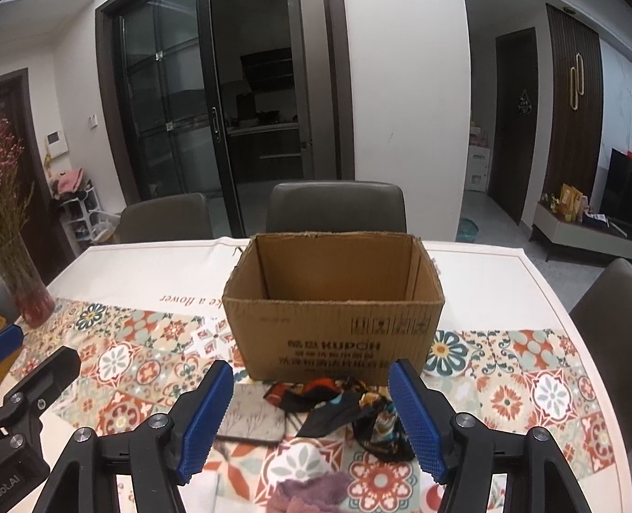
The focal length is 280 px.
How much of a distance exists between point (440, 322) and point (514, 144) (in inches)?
118.33

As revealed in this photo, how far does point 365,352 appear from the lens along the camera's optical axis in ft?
0.97

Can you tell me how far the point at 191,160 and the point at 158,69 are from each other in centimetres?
67.6

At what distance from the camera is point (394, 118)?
122.0 centimetres

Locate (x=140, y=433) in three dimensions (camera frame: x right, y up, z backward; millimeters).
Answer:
(-52, -50, -59)

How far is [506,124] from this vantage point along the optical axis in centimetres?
243.1

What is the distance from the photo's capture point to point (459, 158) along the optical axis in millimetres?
1257

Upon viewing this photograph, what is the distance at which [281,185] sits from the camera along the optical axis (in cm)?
75.8

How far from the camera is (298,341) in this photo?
0.977ft

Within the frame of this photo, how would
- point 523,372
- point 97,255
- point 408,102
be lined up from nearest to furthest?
point 523,372 < point 97,255 < point 408,102

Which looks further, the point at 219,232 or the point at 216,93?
the point at 219,232

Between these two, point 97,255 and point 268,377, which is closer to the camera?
point 268,377

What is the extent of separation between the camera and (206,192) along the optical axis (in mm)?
1708

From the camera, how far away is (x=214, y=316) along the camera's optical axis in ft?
1.57

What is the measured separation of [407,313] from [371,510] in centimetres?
21.4

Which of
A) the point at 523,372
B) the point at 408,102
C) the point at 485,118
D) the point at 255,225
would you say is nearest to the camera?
the point at 523,372

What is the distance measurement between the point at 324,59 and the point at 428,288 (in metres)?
1.44

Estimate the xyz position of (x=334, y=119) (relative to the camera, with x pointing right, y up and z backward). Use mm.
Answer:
(97, 711, -1347)

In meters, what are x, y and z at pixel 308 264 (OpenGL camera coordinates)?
(-0.011, -0.011, -0.412)

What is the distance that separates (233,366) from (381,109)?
1.28 meters

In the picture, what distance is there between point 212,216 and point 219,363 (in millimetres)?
1837

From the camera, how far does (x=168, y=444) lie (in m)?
0.06

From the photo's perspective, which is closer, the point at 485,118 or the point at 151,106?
the point at 151,106
